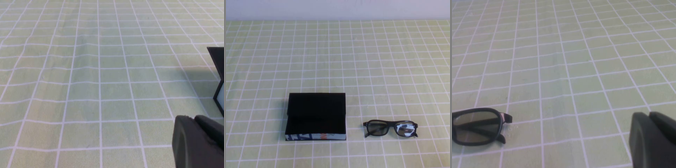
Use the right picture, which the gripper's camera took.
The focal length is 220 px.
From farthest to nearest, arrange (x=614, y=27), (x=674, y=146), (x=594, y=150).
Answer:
(x=614, y=27) → (x=594, y=150) → (x=674, y=146)

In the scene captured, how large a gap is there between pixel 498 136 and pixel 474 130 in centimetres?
4.0

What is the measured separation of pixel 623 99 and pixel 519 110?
158 mm

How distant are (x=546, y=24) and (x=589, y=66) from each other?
0.22m

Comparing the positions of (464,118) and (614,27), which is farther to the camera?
(614,27)

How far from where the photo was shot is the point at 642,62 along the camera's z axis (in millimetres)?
406

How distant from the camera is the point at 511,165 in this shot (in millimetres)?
261

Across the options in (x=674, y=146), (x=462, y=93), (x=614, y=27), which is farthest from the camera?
(x=614, y=27)

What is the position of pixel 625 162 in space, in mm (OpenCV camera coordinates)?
(70, 91, 253)

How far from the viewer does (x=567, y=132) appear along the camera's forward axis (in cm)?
29.4

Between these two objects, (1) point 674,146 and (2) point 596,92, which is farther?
(2) point 596,92

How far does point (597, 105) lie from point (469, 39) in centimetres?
36.7

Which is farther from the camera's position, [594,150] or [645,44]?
[645,44]

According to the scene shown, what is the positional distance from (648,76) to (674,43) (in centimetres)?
12.8

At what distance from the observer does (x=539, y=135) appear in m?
0.29

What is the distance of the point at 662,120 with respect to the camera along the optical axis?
0.10m

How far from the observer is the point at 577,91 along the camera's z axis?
1.168 feet

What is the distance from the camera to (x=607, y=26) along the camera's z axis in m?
0.53

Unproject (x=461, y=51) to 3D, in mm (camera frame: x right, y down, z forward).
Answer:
(-224, -72, 488)

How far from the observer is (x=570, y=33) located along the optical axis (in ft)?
1.69

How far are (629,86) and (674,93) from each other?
6.5 centimetres

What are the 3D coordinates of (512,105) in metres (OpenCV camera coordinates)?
(-0.081, 0.033, 0.343)

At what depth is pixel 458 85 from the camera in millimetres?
393
